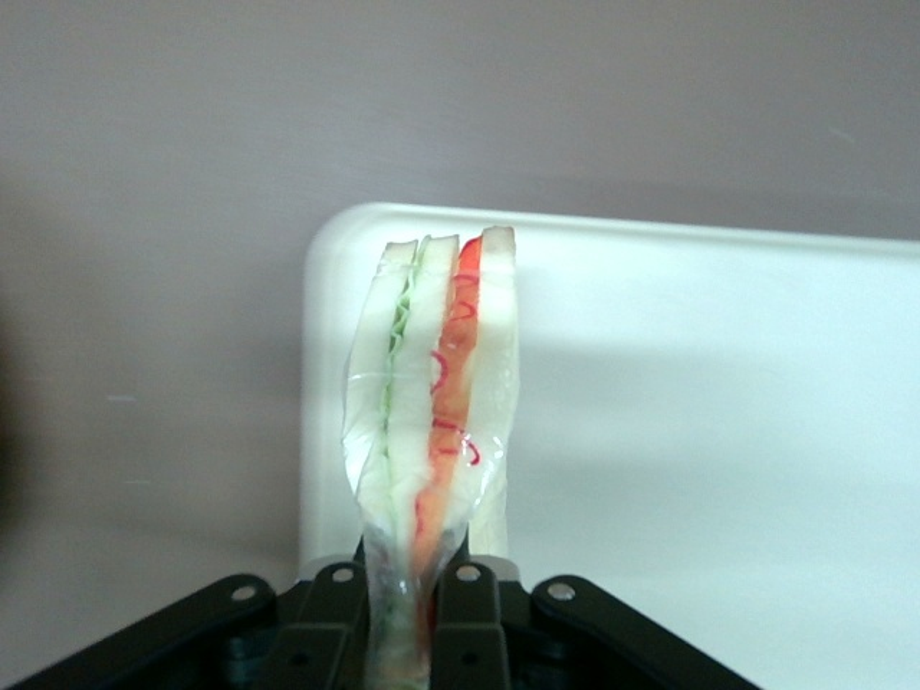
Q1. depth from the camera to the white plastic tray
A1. ~281 millimeters

